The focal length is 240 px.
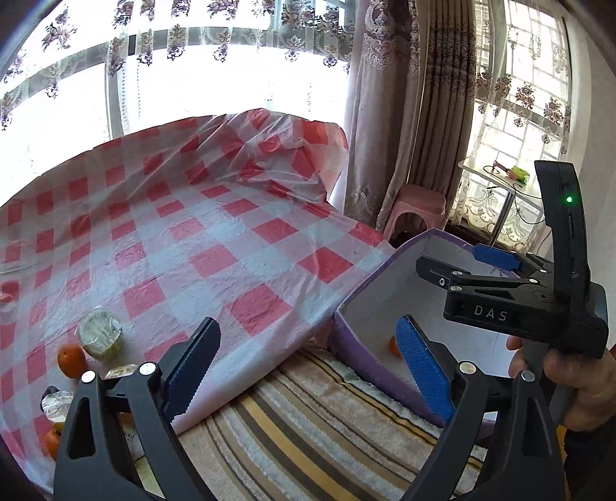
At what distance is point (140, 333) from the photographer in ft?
0.683

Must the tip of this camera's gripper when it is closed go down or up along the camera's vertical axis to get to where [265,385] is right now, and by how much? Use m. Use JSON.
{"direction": "down", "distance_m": 0.087}

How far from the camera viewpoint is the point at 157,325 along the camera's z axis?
0.724 ft

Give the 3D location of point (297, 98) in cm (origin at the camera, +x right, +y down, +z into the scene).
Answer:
(-4.9, -64.2, 81.5)

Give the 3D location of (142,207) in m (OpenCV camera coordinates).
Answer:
(-0.382, -0.111, 0.438)

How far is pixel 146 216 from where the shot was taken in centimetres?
40.3

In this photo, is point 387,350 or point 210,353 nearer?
point 210,353

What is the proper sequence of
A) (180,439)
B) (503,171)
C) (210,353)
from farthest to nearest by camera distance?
(503,171) > (180,439) > (210,353)

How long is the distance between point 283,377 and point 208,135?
0.588 meters

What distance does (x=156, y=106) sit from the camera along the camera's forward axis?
1.615 feet

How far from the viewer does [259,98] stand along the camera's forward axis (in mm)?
714

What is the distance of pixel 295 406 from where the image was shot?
17.1cm

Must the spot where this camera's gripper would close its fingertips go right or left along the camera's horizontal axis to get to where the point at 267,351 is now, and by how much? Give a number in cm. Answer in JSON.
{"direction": "left", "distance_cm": 4.0}

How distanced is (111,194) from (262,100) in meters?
0.611

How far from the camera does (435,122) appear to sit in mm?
1173

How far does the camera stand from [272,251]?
1.105 feet

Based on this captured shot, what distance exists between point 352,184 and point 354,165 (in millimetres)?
105

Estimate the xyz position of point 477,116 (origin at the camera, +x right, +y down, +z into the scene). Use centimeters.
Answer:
(112.2, -93.0, 108.3)

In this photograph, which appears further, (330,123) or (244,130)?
(244,130)

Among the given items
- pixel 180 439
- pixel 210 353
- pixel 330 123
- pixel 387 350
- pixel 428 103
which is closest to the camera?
pixel 210 353

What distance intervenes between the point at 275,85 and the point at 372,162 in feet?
1.884

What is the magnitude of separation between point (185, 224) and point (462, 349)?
0.539 metres

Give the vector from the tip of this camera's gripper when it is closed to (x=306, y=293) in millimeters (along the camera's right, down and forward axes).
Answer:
(-3, 10, 148)

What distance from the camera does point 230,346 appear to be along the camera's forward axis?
0.706 feet

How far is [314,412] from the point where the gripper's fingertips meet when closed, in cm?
9.9

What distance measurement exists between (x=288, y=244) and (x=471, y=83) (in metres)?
1.531

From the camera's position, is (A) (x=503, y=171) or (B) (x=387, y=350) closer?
(B) (x=387, y=350)
